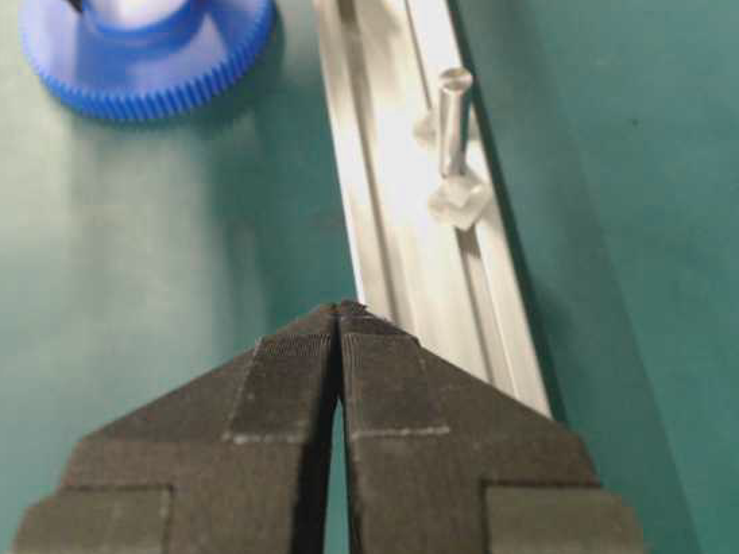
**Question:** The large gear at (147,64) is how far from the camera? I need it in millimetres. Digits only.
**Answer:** 406

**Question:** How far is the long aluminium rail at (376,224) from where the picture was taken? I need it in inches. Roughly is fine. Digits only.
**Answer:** 14

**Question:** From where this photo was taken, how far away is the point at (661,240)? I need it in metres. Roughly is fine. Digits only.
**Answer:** 0.36

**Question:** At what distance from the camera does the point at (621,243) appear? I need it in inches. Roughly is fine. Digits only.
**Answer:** 14

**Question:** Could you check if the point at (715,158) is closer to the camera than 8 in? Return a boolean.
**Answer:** false

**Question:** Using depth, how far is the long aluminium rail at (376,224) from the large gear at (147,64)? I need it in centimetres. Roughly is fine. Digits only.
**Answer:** 14

